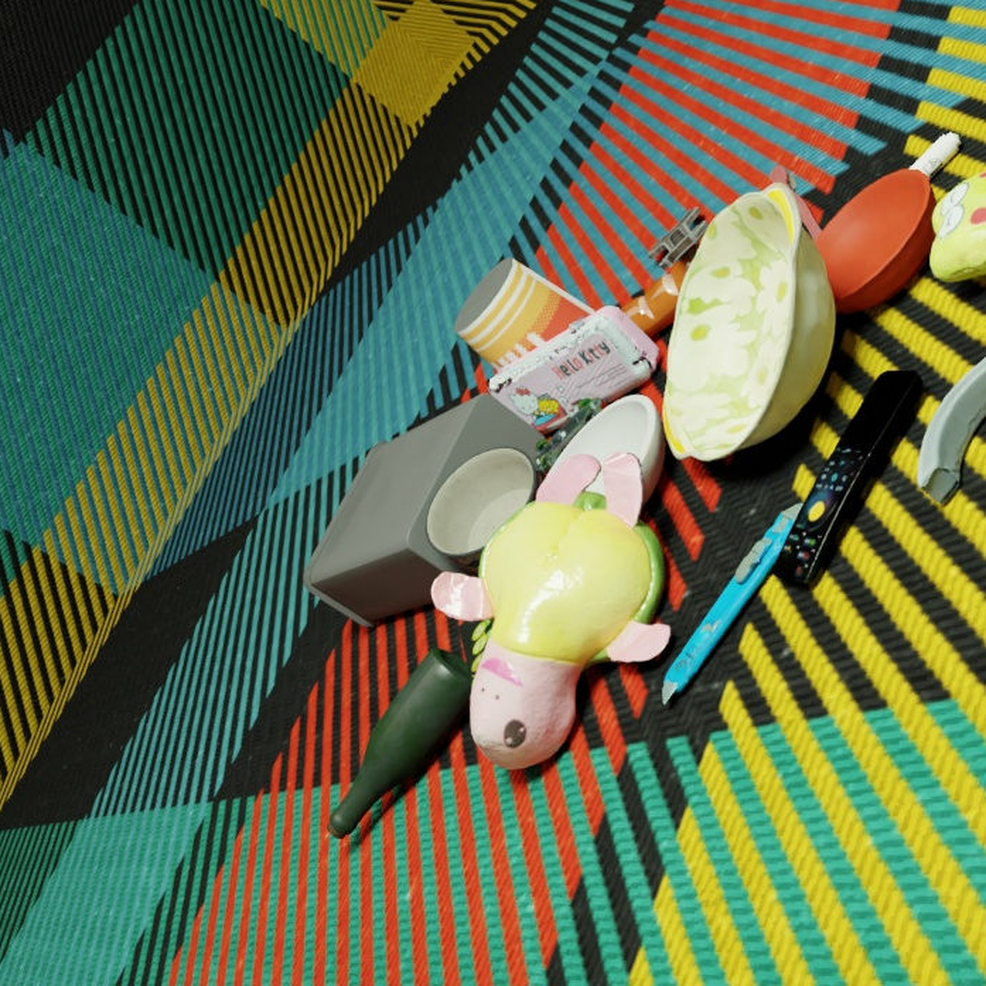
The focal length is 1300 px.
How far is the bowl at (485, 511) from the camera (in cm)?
114.9
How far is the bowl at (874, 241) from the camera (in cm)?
92.9
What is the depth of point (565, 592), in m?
0.88
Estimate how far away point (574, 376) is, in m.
1.20
